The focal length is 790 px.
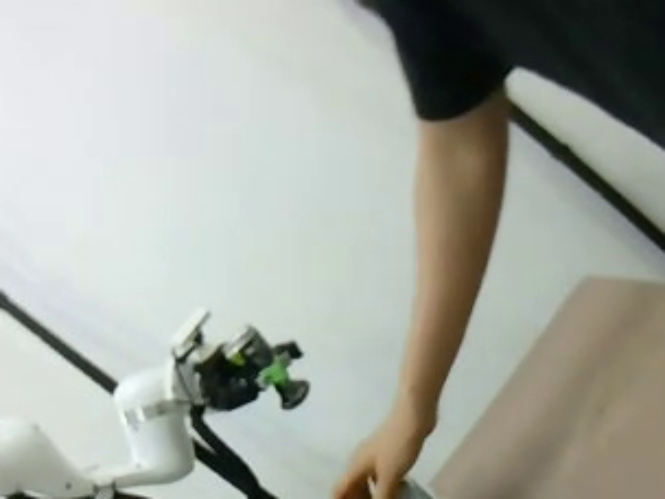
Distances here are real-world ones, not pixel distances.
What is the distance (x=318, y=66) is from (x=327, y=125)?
12.0cm

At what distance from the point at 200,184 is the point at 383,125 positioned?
1.220ft

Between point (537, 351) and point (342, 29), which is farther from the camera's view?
point (342, 29)

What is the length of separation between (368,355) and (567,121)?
61.8 centimetres

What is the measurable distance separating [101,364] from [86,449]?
7.73 inches

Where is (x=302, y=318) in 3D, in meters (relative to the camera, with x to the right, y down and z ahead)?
(-0.056, 0.130, 1.497)

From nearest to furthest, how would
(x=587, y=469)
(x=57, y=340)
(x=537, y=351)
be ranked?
(x=587, y=469), (x=537, y=351), (x=57, y=340)

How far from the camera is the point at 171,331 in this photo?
1.468 m

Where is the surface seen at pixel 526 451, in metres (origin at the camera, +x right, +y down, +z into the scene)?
(0.236, 0.243, 0.921)

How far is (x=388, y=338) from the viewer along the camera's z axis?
151.2 cm

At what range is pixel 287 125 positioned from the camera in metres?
1.512

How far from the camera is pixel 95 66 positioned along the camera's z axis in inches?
58.01

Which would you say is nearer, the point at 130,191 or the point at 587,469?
the point at 587,469

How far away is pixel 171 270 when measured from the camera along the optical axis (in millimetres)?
1474

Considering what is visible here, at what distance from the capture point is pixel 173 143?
4.873ft

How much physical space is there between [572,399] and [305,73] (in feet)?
2.873

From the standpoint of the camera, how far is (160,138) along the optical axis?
148.3 centimetres

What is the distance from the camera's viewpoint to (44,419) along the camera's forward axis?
149.8 centimetres

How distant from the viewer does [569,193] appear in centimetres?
156.4

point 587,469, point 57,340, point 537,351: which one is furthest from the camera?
point 57,340

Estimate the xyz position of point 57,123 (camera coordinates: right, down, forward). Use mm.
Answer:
(-527, -249, 1459)

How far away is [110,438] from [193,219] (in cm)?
45.6

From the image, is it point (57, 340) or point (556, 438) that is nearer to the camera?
point (556, 438)
